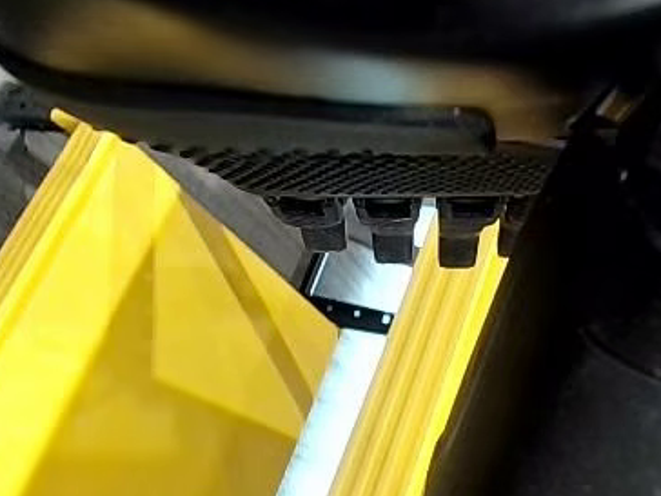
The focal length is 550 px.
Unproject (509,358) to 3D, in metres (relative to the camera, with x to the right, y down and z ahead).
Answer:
(0.021, 0.013, 0.062)

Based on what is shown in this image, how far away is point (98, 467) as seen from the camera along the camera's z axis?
0.534 meters

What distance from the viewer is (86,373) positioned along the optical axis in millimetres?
517

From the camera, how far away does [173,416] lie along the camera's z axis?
23.39 inches

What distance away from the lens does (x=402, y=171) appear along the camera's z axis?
3.21 inches

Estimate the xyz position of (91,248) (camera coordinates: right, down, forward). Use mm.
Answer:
(-195, 3, 513)

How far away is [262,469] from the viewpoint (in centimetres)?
71.9

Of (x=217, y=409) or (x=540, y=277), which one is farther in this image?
(x=217, y=409)

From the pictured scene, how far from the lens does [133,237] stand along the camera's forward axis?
54.2 centimetres

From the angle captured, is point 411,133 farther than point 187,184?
No

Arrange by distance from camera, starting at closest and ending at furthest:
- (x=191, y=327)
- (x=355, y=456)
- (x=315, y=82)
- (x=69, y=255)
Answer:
1. (x=315, y=82)
2. (x=355, y=456)
3. (x=69, y=255)
4. (x=191, y=327)

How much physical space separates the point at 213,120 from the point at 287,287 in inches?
25.43

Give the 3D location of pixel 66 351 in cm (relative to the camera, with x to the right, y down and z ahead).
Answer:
(-21.4, 8.8, 50.3)

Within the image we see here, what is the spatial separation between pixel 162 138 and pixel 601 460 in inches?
2.49

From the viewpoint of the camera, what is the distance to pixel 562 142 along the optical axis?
63 millimetres

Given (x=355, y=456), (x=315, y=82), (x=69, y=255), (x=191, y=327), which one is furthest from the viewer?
(x=191, y=327)

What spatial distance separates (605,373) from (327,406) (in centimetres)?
74.1

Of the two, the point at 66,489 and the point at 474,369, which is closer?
the point at 474,369

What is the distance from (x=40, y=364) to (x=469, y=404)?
49.1 cm

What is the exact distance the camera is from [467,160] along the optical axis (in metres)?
0.074

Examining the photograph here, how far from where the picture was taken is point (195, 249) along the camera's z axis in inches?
23.32
